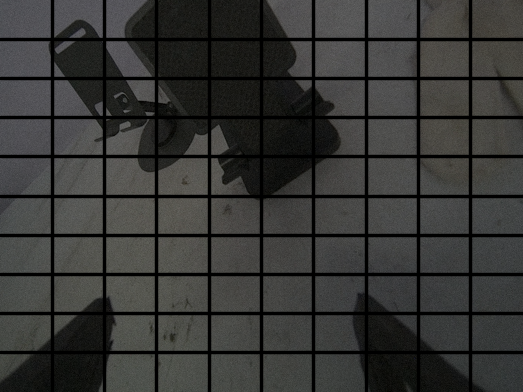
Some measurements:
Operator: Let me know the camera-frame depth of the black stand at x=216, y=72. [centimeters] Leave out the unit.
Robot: 13.8
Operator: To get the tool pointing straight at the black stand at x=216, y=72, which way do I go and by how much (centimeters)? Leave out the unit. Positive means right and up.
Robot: (-0.5, +6.6)
